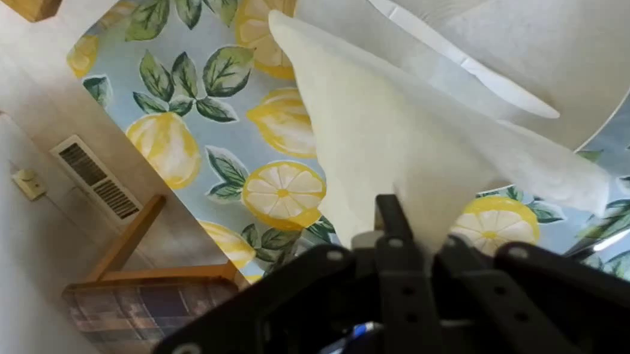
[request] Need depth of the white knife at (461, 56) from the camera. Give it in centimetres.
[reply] Roughly 30.3 centimetres from the viewpoint.
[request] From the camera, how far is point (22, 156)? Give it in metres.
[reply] Looks like 1.338 metres.
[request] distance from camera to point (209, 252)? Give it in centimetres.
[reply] It's about 147.7 centimetres away.
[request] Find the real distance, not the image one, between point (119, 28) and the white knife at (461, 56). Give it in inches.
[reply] Approximately 10.2 inches.
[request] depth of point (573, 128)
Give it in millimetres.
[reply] Roughly 301 millimetres from the viewpoint.
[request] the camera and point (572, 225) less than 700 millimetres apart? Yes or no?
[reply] yes
